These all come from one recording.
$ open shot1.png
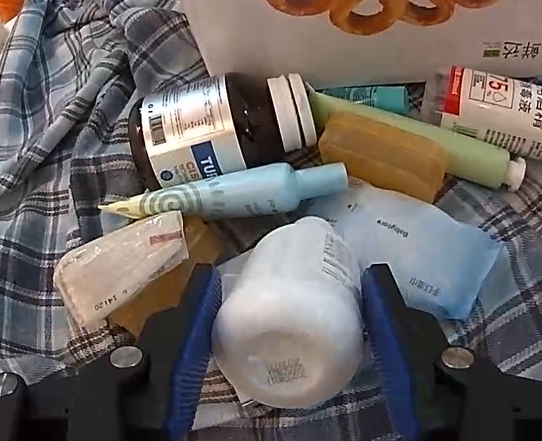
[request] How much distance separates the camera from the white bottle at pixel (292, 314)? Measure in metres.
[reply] It's about 0.099 meters away.
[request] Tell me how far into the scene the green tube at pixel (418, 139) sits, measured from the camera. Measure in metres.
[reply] The camera is 0.185 meters from the green tube at pixel (418, 139).
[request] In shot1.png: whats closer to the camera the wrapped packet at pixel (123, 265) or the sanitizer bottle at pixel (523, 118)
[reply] Pretty sure it's the wrapped packet.
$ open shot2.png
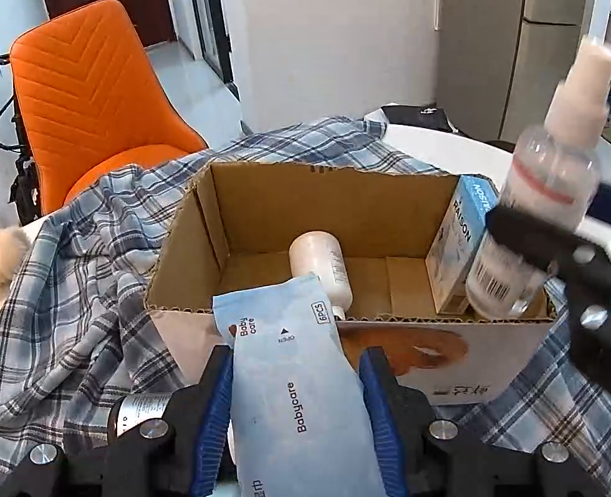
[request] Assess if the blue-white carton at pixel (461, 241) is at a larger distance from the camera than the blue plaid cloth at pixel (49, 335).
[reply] No
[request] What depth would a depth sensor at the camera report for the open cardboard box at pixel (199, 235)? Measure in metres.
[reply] It's roughly 0.255 meters from the lens.
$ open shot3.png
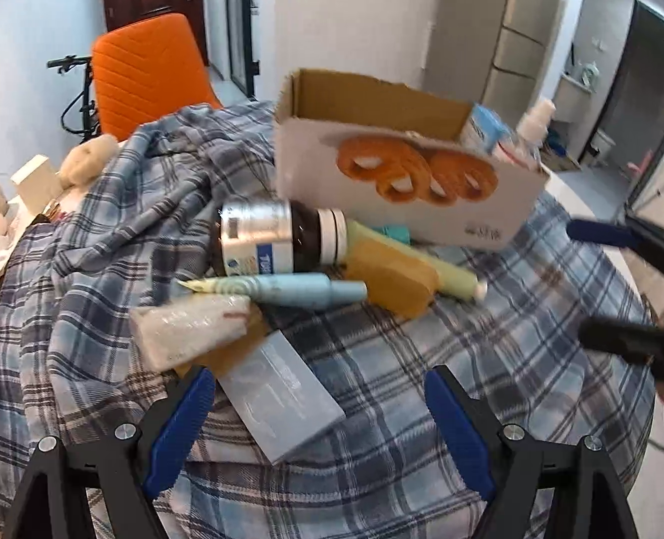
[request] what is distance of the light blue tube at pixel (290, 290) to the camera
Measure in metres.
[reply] Roughly 0.173 meters.
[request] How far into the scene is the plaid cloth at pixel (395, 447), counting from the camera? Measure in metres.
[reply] The depth is 0.143 meters.
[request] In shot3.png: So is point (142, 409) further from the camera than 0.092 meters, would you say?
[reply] Yes
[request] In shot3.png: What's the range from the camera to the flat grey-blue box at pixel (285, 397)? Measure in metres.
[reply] The depth is 0.148 meters.
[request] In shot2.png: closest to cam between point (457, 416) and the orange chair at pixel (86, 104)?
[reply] Point (457, 416), by the look of it.
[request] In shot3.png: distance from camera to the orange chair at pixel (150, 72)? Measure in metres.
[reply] Around 0.732 meters.
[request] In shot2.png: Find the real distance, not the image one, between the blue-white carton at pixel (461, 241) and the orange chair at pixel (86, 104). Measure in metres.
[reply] approx 1.012 meters
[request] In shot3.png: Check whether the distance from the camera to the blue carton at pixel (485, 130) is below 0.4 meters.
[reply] Yes
